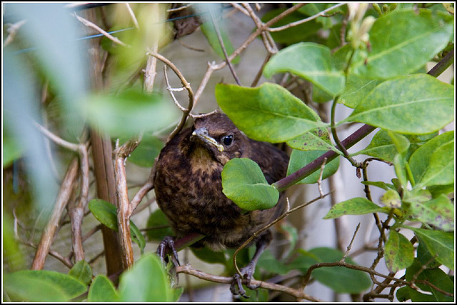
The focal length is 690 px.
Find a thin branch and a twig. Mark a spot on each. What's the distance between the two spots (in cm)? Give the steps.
Thin branch: at (223, 46), depth ≈ 53.8 cm
Twig: at (56, 215), depth ≈ 53.8 cm
Gap in the image plane ≈ 18.4 cm
Depth gap = 53.8 − 53.8 = 0.0 cm
Straight-line distance = √(gap in the image plane² + depth gap²) = √(18.4² + 0.0²) = 18.4 cm
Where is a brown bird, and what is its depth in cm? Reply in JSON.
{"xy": [206, 193], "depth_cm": 54.9}
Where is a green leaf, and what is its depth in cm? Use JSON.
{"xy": [408, 106], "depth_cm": 36.6}
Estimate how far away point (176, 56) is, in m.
0.687
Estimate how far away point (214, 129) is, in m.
0.555
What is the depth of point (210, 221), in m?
0.543
